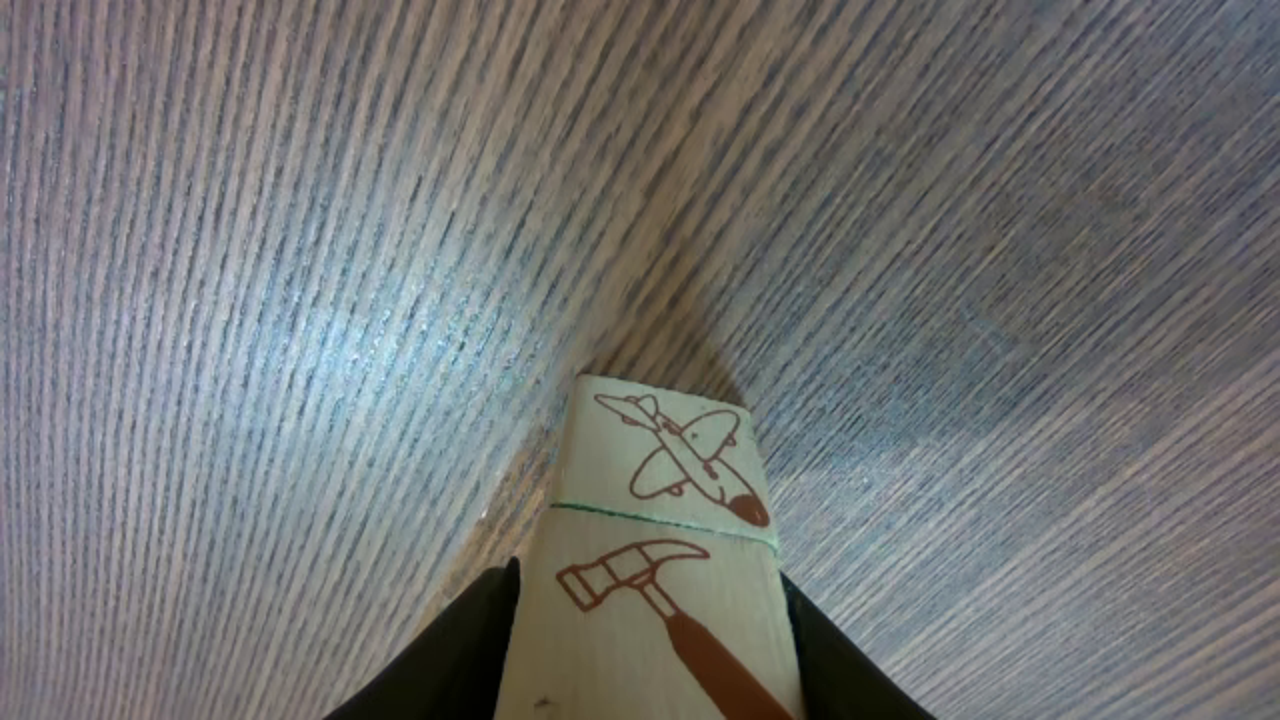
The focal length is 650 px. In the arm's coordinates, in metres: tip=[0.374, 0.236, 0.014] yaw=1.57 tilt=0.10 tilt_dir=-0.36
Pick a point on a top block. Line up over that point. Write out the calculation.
Top block: pixel (661, 457)
Going straight down, the gripper lands at: (638, 484)
Error right in the image ≈ 0.004 m
Error up in the image ≈ 0.021 m
Image right, in the arm's axes = (cos(yaw), sin(yaw)) = (cos(1.57), sin(1.57)) = (0.001, 1.000)
Image up, in the arm's axes = (-sin(yaw), cos(yaw)) = (-1.000, 0.001)
Move = error right × image right + error up × image up = 0.004 × (0.001, 1.000) + 0.021 × (-1.000, 0.001) = (-0.021, 0.004) m
Goal = tip + move = (0.374, 0.236) + (-0.021, 0.004) = (0.353, 0.240) m
Length of the move = √((-0.021)² + 0.004²) = 0.021 m
Lined up before moving (within 0.02 m)? 0.021 ≥ 0.02, so no
